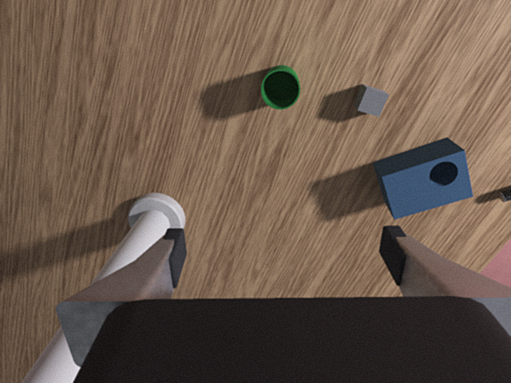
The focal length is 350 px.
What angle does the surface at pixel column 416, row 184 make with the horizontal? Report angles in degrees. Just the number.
0

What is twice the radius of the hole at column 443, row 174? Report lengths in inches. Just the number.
1.4

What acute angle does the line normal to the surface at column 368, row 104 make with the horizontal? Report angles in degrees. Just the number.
90

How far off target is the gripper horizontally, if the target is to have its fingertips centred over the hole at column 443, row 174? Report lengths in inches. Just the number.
8.9

